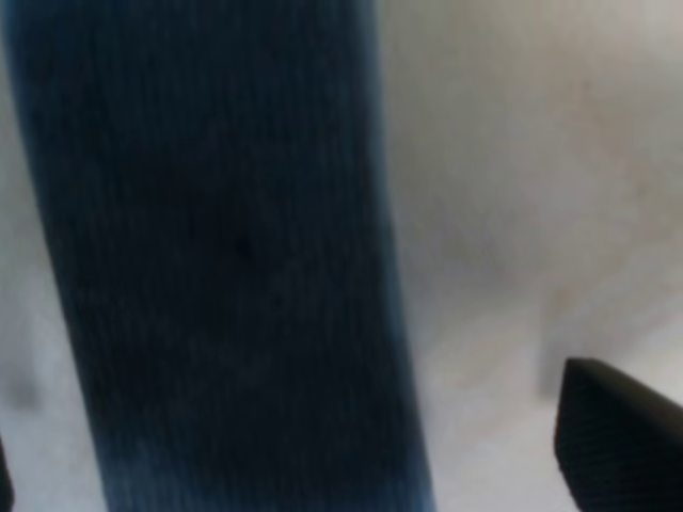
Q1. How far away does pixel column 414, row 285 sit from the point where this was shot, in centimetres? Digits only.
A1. 13.2

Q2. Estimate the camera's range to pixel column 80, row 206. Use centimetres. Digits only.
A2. 12.5

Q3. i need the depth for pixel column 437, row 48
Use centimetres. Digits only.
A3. 12.2

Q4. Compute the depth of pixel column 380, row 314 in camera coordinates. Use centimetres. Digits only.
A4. 13.1

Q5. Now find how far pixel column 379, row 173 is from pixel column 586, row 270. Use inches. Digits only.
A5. 1.8

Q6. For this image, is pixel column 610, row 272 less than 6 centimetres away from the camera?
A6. No

